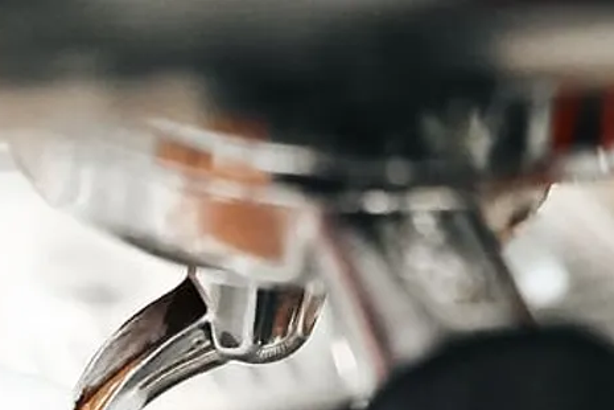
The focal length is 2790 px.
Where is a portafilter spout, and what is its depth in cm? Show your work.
Pixel: (189, 345)
Edge pixels: (74, 405), (309, 285)
Size in the image = sqrt((309 - 74)**2 + (405 - 285)**2) = 264 px
Physical size ~ 3.0 cm
Depth = focal length * physical size / size in the image = 2790 * 3.0 / 264 = 31.7 cm
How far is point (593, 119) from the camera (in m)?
0.283
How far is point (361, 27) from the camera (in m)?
0.255
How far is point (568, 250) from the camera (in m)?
0.426
